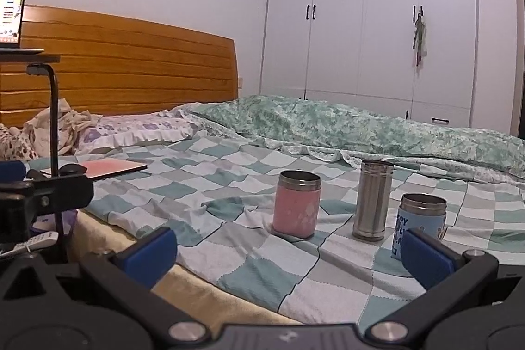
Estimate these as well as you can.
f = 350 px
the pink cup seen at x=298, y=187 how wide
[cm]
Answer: ~8.0 cm.
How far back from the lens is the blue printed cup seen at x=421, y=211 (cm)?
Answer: ~51.2 cm.
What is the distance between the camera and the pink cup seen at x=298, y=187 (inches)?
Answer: ~23.5 in.
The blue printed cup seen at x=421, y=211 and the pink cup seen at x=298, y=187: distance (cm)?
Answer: ~21.4 cm.
